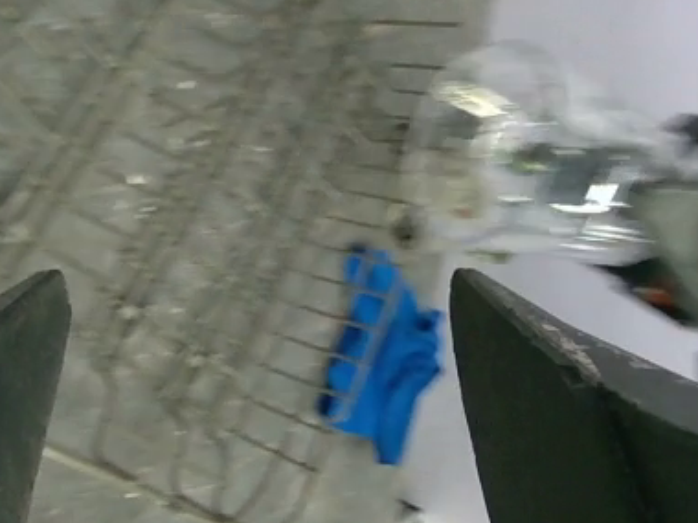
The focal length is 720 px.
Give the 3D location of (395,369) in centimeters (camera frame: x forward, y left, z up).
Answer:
(80.6, -4.8, -11.6)

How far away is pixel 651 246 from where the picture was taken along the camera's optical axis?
305 mm

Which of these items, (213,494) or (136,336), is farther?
(213,494)

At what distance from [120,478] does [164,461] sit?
0.042m

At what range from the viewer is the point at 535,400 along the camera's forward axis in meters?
0.109

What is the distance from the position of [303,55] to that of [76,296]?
0.891 ft

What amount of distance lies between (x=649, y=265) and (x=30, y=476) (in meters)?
0.297

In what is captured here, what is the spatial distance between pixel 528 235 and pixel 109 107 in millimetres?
265

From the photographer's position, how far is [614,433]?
3.38 inches

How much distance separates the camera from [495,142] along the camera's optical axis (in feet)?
0.871

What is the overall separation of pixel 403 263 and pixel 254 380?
25.6 cm

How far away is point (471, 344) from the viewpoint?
0.139 m

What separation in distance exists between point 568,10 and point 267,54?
0.494 meters

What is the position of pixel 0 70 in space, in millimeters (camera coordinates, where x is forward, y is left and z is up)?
(351, 183, 100)

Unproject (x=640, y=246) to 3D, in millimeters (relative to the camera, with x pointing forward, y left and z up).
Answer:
(307, -118, 7)

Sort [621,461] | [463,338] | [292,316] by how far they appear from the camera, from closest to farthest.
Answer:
[621,461], [463,338], [292,316]

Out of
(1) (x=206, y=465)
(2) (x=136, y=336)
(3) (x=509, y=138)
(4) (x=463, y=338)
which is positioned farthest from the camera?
(1) (x=206, y=465)

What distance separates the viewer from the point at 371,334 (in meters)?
0.748

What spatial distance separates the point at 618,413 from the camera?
0.281ft

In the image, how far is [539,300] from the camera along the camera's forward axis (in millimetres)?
888

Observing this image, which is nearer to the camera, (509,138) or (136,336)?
(509,138)

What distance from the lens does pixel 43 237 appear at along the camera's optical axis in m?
0.398

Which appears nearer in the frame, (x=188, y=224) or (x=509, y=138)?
(x=509, y=138)
